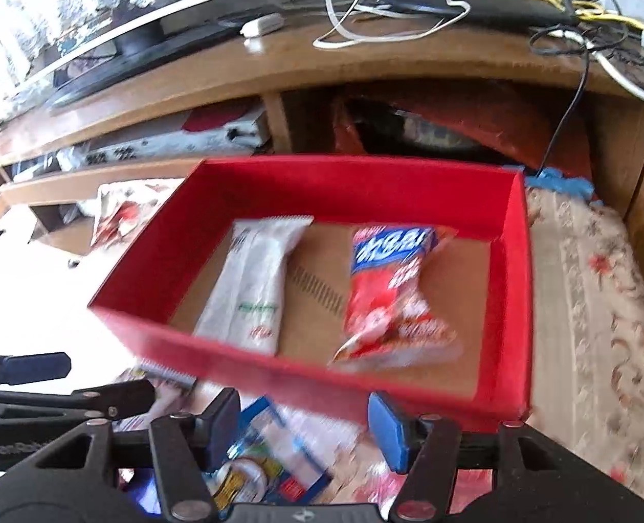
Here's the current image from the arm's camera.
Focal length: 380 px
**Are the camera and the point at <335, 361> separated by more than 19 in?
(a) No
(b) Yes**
(a) No

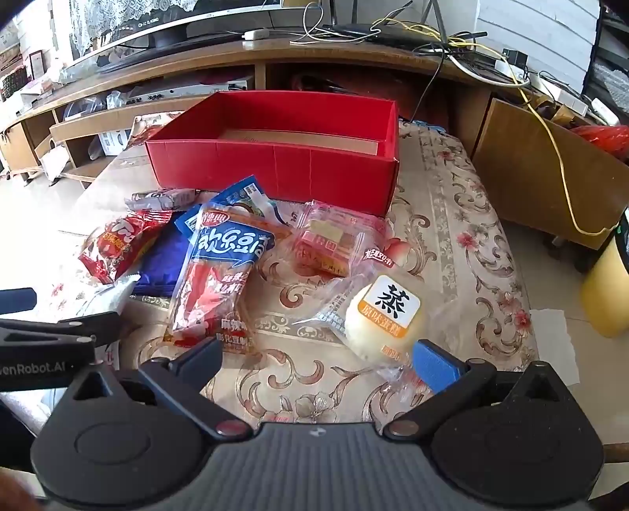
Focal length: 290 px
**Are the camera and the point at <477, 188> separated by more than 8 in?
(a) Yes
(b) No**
(a) Yes

